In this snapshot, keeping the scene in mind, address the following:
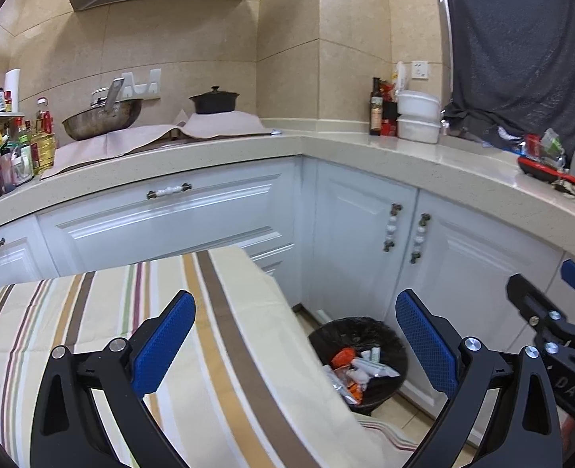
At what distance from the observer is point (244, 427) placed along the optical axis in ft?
0.654

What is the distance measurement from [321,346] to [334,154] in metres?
0.506

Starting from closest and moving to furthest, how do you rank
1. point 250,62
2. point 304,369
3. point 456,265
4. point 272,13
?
point 304,369 → point 456,265 → point 272,13 → point 250,62

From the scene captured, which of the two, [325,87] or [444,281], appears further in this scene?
[325,87]

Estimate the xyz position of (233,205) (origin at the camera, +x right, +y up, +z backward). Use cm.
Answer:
(-15.5, 7.9, -68.4)

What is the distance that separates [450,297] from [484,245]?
146mm

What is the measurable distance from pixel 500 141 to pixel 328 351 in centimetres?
92.6

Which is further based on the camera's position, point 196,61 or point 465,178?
point 196,61

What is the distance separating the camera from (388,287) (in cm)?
59.2

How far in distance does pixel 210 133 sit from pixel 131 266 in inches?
15.65

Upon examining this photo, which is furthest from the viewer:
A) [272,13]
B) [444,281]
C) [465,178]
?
[272,13]

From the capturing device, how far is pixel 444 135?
0.787 metres

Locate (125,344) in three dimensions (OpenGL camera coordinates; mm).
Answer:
(-58, -39, -67)

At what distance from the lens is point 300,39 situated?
73.0cm

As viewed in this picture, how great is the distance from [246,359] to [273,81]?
107.9 cm

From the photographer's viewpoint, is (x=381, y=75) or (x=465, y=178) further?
(x=381, y=75)

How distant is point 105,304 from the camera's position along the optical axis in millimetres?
347

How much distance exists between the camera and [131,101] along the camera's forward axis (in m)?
0.568

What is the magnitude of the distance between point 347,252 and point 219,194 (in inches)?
15.66

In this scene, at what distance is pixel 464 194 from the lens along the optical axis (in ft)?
1.129

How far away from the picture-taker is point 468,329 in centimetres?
40.3

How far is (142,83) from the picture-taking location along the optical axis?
2.563 ft

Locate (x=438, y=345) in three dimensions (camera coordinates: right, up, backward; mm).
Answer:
(54, -41, -70)
